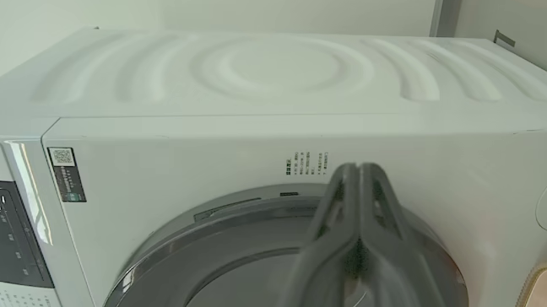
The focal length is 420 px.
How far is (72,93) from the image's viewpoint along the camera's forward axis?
1.755 feet

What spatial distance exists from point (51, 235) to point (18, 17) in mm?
677

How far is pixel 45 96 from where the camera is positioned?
0.526m

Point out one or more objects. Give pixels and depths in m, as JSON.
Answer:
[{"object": "machine", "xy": [278, 79], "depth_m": 0.594}]

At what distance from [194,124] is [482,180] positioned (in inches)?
12.94

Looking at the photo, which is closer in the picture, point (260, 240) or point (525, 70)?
point (260, 240)

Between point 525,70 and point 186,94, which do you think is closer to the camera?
point 186,94

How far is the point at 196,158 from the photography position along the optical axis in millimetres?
453

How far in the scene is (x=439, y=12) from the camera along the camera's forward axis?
92.7 cm

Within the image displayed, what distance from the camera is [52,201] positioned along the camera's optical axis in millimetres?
463

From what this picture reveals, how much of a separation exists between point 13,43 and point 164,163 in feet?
2.452

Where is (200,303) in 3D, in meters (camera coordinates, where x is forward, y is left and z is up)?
(0.540, 0.091, -0.188)

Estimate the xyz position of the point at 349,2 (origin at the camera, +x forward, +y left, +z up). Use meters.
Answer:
(0.927, -0.170, 0.342)

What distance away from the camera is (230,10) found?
37.19 inches

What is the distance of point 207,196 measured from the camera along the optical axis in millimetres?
467

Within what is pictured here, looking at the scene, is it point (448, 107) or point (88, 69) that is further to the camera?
point (88, 69)

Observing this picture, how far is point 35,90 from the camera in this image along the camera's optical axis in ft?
1.796

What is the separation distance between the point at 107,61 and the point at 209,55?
0.146 metres
